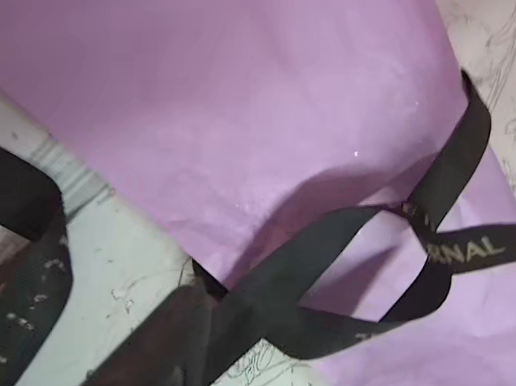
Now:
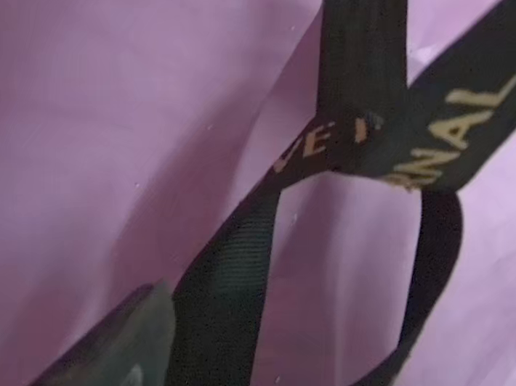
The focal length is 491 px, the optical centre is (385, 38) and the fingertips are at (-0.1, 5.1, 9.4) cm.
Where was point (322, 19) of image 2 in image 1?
[438, 149]
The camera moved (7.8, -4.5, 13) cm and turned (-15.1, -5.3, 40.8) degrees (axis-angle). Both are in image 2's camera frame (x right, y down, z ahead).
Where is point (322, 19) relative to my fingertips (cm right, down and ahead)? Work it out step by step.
Match in image 1: (438, 149)
Lens distortion: small
Without the rotation = (438, 149) rotated by (15.1, 5.3, -40.8) degrees = (496, -48)
Parallax in x = 496 − 322 = 174 px
Pixels from centre = 496 − 385 = 111 px
Depth = (focal length × move right − pixels from centre × move ahead) / parallax = (491 × 7.8 − 111 × 13) / 174 = (3829.8 − 1443) / 174 = 2386.8 / 174 = 13.7 cm
Right of the camera = (x − centre x) × depth / focal length = (322 − 385) × 13.7 / 491 = -1.8 cm
Down from the camera = (y − centre y) × depth / focal length = (19 − 38) × 13.7 / 491 = -0.5 cm
Offset = (right, down, depth) − fingertips = (-1.8, -0.5, 13.7) − (-0.1, 5.1, 9.4) = (-1.7, -5.6, 4.3) cm
Between the fingers? no
